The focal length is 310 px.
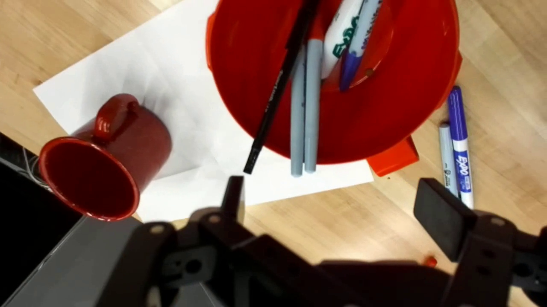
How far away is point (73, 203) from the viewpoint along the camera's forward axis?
0.291m

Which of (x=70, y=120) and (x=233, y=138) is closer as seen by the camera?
(x=233, y=138)

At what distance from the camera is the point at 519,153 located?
269 millimetres

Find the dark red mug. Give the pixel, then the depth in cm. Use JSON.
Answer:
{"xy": [141, 139], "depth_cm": 28.4}

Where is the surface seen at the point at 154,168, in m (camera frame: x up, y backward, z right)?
(-0.014, -0.299, -0.114)

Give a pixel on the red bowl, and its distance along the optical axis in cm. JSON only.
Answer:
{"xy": [363, 123], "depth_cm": 22.6}

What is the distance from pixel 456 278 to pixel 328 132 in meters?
0.163

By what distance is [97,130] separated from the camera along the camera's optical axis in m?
0.253

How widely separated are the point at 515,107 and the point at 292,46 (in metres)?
0.187

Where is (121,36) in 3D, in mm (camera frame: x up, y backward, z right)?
(104, -278, -135)

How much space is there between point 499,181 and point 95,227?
48.31 inches

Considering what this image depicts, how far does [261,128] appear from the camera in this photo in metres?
0.204

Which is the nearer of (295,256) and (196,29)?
(295,256)

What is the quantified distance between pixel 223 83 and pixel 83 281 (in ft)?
3.894

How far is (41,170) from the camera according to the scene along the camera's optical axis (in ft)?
0.889

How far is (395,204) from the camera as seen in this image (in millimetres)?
323

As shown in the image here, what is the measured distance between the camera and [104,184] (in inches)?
12.36

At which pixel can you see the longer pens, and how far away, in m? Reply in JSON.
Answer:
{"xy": [313, 102], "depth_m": 0.208}

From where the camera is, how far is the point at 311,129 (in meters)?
0.208

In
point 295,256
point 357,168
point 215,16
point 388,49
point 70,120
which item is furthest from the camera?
point 70,120
